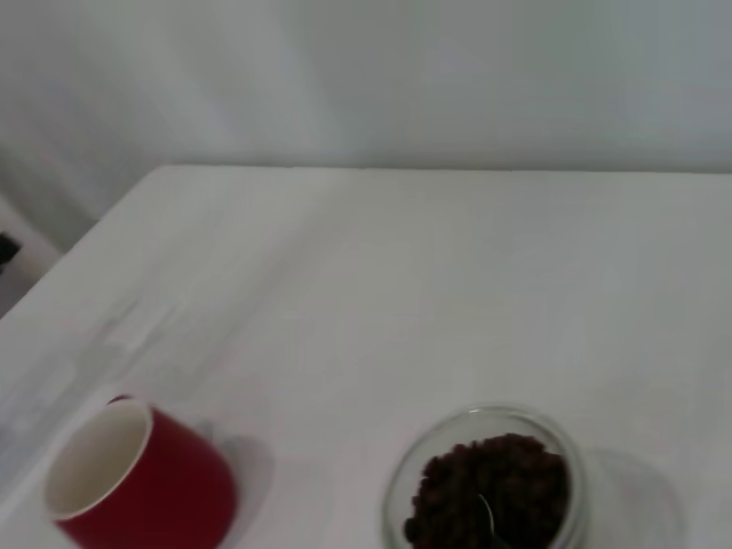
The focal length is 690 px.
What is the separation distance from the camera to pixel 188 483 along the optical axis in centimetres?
40.6

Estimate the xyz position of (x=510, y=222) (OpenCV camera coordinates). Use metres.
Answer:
(0.098, -0.039, 0.498)

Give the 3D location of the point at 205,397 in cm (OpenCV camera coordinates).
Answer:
(-13.0, 9.4, 53.7)

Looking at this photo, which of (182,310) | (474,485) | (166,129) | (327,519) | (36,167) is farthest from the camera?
(36,167)

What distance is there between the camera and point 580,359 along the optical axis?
1.270 ft

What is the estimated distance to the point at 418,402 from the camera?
425 millimetres

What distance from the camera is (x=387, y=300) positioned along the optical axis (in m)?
0.506

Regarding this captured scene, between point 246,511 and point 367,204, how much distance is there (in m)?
0.285

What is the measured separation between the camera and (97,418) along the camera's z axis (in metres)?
0.433

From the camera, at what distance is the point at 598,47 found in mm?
427

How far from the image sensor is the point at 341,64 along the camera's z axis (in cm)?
57.9

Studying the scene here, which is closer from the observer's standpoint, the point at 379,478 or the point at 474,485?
the point at 474,485

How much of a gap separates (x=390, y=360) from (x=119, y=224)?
0.537 m

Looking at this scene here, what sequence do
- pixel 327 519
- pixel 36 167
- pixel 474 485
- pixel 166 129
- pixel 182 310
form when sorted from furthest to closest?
pixel 36 167
pixel 166 129
pixel 182 310
pixel 327 519
pixel 474 485

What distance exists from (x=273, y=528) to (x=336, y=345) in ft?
0.444

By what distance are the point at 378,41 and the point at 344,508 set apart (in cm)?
34.1

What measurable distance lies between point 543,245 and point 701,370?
5.67 inches

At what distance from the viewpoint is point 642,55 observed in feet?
1.361

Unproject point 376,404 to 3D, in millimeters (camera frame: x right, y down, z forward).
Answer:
(2, 82, 440)

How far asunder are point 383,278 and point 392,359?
8.5 centimetres

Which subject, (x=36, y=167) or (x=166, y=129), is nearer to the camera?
(x=166, y=129)

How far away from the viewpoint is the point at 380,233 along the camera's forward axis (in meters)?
0.572

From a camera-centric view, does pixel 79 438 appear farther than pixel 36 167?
No
